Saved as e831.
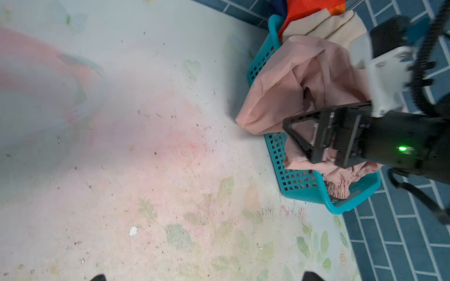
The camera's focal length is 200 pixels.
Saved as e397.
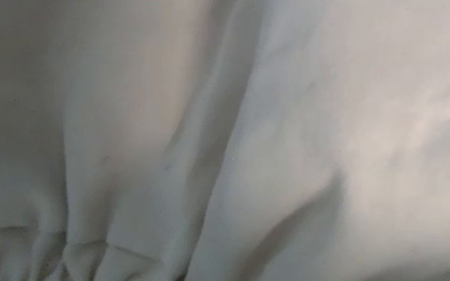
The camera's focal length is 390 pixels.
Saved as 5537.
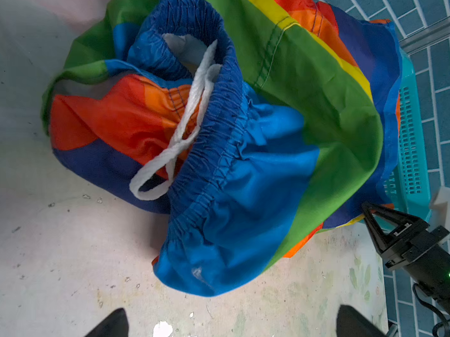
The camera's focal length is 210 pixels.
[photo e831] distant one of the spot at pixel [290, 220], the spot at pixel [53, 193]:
the spot at pixel [290, 220]
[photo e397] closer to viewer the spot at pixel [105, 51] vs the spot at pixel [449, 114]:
the spot at pixel [449, 114]
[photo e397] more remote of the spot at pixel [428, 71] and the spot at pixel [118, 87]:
the spot at pixel [118, 87]
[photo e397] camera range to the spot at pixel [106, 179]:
5.0 in
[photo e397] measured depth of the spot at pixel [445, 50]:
3.3 in
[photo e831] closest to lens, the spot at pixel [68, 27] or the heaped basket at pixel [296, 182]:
the spot at pixel [68, 27]
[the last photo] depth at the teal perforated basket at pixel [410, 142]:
21.5 in
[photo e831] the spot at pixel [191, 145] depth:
13.0 in
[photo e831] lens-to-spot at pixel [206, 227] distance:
11.9 in
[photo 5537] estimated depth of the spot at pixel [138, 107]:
5.2 in
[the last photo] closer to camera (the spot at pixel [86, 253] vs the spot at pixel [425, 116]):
the spot at pixel [86, 253]
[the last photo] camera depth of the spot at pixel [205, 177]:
5.1 in
